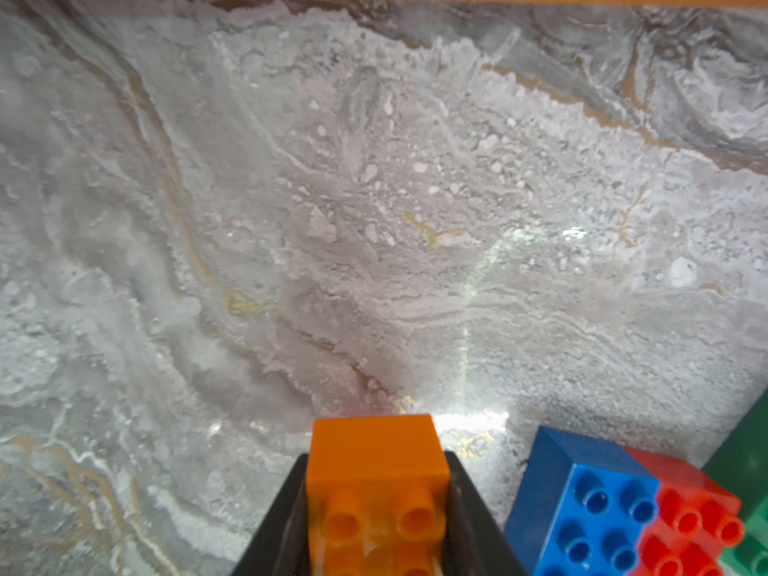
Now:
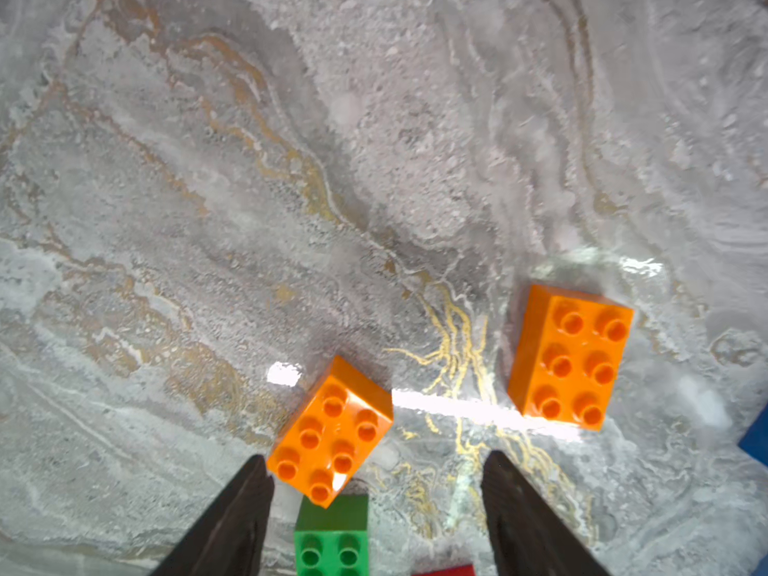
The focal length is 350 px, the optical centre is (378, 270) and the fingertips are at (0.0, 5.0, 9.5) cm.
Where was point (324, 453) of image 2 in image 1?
out of view
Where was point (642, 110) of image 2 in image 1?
[253, 179]
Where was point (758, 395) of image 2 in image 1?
[506, 484]
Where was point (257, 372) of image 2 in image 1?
out of view
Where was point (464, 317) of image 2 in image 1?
[100, 480]
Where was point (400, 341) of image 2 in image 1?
[19, 529]
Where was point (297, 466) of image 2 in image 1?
out of view
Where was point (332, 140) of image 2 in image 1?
out of view
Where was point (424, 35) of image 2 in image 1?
out of view
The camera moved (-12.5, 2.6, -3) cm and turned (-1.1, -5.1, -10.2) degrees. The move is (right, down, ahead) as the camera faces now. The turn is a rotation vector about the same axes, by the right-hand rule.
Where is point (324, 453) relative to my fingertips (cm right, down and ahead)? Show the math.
Match in image 1: out of view, so can't triangulate
Estimated depth ~ 14.2 cm
Right of the camera ~ -2.2 cm
Down from the camera ~ 7.0 cm
From the fingertips = (right, down, depth) - fingertips = (-2.2, 7.0, 14.2) - (0.0, 5.0, 9.5) = (-2.2, 2.0, 4.7) cm
If I closed now, would that point be between the fingertips? no
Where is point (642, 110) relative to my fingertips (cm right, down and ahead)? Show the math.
Match in image 1: (253, 179)
Lens distortion: small
With the camera's turn undone = (253, 179) rotated by (1.1, 5.1, 10.2) degrees = (304, 157)
Disparity in x = 304 - 642 = -338 px
Pixels from centre = 304 - 378 = -74 px
Depth = (focal length * move right - pixels from centre * move ahead) / disparity = (350 * (-12.5) - (-74) * (-3)) / (-338) = (-4375 - 222) / (-338) = -4597 / (-338) = 13.6 cm
Right of the camera ~ 10.3 cm
Down from the camera ~ -5.8 cm
From the fingertips = (right, down, depth) - fingertips = (10.3, -5.8, 13.6) - (0.0, 5.0, 9.5) = (10.3, -10.8, 4.1) cm
If I closed now, would that point be between the fingertips? no
